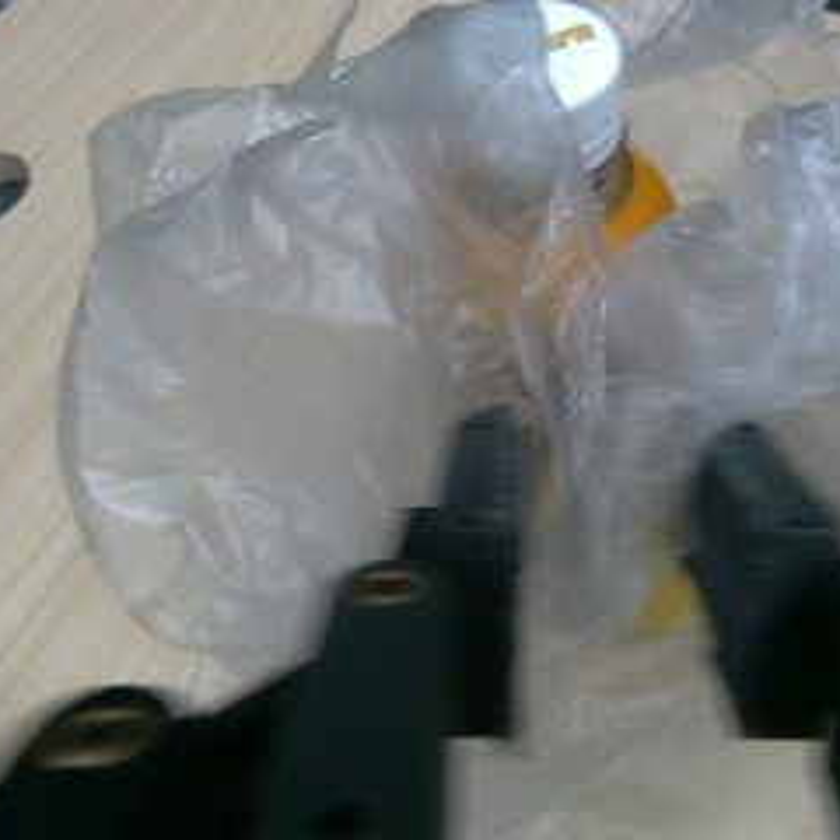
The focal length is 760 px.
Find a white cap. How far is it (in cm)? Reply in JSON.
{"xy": [582, 43], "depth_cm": 11.2}
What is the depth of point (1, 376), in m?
0.306
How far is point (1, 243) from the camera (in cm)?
34.0
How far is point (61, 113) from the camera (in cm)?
37.9
